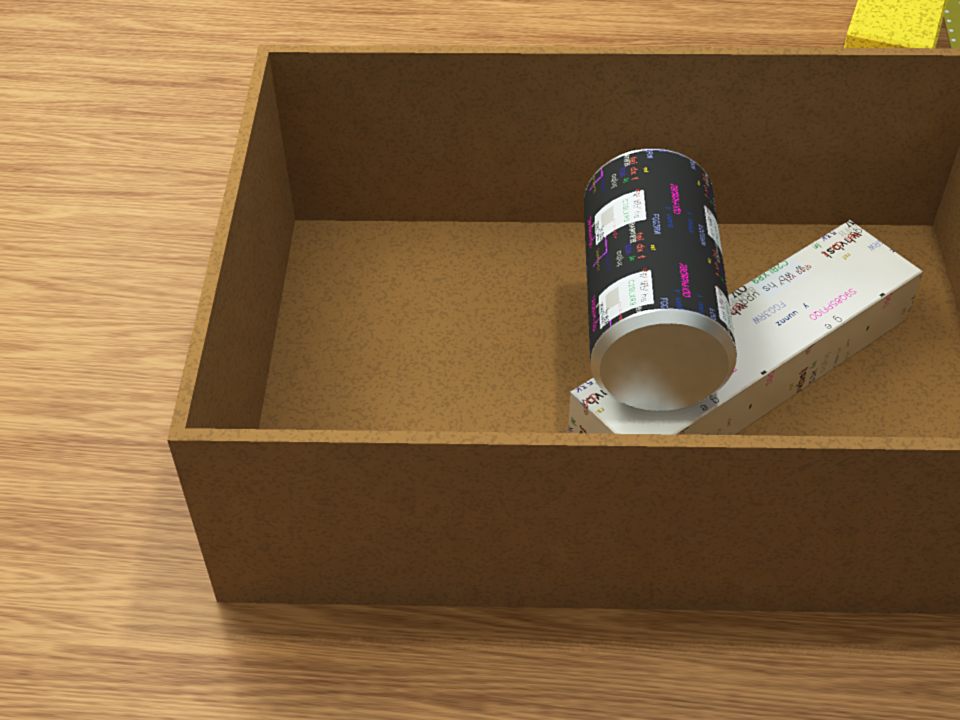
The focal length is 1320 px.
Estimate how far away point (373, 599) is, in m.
0.598
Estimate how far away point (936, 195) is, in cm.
74.3
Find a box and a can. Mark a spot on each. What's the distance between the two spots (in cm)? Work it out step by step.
Box: pixel (780, 336), depth ≈ 65.4 cm
Can: pixel (656, 282), depth ≈ 58.9 cm
Difference across the image ≈ 7.4 cm
Depth difference = 65.4 − 58.9 = 6.5 cm
Straight-line distance = √(difference across the image² + depth difference²) = √(7.4² + 6.5²) = 9.8 cm
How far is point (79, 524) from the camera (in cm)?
63.3
